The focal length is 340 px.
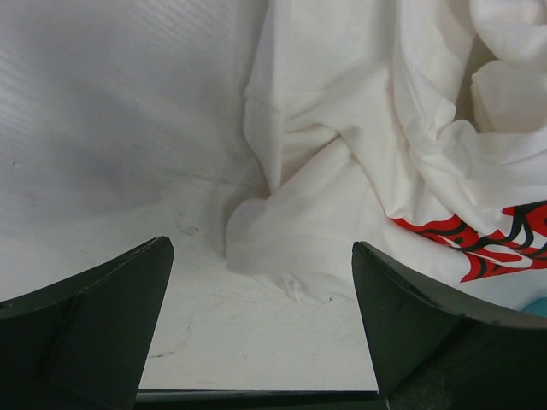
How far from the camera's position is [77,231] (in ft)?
0.529

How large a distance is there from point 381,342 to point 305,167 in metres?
0.109

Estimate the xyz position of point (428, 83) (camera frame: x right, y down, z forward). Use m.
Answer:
(0.079, -0.064, 0.169)

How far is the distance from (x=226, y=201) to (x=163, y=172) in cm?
3.8

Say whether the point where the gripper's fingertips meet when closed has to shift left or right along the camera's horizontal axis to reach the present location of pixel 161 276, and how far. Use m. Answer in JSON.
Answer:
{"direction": "left", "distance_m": 0.040}

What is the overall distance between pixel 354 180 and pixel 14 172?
17.6 cm

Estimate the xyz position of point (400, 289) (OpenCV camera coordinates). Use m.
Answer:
(0.035, 0.022, 0.092)

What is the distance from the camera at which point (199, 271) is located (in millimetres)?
206

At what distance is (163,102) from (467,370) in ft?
0.462

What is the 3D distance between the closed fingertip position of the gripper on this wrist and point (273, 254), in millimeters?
44

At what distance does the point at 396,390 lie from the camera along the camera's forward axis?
9.6 centimetres

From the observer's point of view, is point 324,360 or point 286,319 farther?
point 324,360

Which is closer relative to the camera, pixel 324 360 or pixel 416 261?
pixel 416 261

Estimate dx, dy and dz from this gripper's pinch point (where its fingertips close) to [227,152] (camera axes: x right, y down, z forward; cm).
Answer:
(-1.7, -4.6, 2.1)

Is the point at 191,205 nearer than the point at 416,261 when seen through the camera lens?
Yes

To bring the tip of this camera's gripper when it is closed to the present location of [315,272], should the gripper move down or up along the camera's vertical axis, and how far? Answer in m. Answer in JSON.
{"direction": "down", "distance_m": 0.021}

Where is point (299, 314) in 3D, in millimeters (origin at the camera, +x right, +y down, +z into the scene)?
(23, 86, 273)

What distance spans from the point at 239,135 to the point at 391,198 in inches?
4.93

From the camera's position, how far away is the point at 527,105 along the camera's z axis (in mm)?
160

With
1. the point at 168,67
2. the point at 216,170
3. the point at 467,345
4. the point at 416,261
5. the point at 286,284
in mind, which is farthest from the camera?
the point at 416,261

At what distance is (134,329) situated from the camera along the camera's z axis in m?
0.112

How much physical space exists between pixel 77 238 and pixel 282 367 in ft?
0.731

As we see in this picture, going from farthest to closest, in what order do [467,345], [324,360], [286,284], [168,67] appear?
[324,360]
[286,284]
[168,67]
[467,345]

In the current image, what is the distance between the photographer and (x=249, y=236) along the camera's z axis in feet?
0.612

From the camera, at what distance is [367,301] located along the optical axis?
0.411ft

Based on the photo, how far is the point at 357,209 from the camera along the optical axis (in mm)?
223

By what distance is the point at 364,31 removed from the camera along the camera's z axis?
0.164 meters
